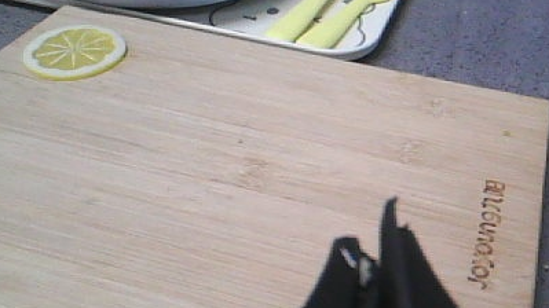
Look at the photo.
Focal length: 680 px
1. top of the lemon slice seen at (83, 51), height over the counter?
19 mm
